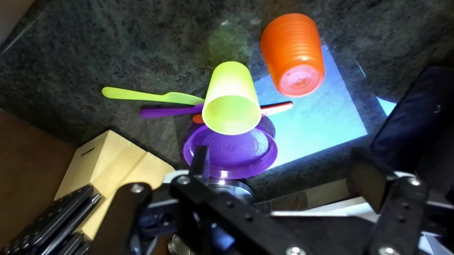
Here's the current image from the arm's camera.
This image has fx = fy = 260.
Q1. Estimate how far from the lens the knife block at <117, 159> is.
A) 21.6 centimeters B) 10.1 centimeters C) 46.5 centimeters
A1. C)

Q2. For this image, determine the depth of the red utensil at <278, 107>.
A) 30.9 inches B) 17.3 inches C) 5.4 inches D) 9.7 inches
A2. B)

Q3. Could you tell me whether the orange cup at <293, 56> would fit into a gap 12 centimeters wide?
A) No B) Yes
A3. B)

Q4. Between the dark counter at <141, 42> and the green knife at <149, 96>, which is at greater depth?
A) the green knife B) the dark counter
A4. A)

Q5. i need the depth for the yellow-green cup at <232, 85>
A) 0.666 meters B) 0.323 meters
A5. B)

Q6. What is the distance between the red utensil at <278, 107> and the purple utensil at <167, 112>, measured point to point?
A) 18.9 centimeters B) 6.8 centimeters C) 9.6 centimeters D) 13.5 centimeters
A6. A)

